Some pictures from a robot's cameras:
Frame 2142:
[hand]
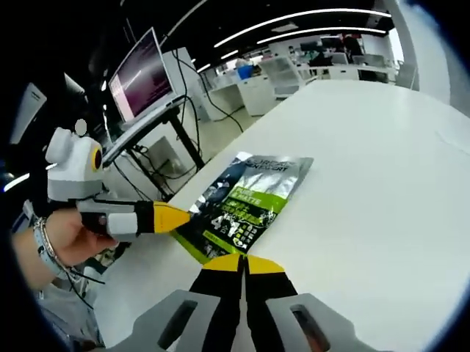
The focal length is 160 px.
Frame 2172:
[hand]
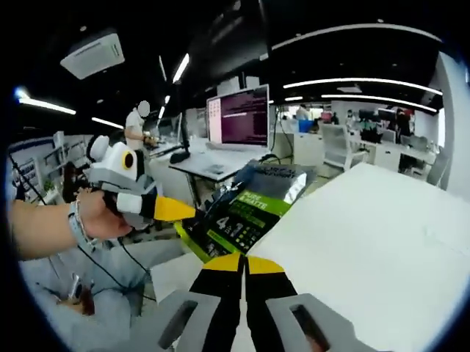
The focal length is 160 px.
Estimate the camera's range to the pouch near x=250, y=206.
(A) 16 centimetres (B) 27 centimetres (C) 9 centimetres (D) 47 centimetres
(A) 16 centimetres
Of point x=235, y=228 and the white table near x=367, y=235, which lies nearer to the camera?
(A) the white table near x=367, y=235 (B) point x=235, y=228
(B) point x=235, y=228
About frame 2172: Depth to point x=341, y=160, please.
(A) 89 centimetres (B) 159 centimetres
(B) 159 centimetres
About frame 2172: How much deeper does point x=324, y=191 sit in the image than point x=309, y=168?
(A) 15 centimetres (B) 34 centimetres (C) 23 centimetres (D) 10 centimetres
(B) 34 centimetres
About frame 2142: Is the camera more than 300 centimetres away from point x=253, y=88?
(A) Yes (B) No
(B) No
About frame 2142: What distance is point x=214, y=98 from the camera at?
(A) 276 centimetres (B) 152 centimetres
(A) 276 centimetres
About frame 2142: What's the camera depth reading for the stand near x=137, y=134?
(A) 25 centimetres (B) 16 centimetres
(A) 25 centimetres
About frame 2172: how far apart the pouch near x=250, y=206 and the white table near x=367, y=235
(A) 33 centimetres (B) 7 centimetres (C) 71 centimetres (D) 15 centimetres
(A) 33 centimetres
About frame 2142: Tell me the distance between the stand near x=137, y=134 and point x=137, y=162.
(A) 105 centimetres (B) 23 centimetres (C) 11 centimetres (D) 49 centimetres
(A) 105 centimetres
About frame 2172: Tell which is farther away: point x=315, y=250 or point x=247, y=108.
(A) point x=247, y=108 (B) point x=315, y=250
(A) point x=247, y=108
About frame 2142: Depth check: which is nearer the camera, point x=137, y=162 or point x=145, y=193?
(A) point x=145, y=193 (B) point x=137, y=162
(B) point x=137, y=162
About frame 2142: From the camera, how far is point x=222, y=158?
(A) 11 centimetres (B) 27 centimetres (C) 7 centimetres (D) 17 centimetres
(B) 27 centimetres
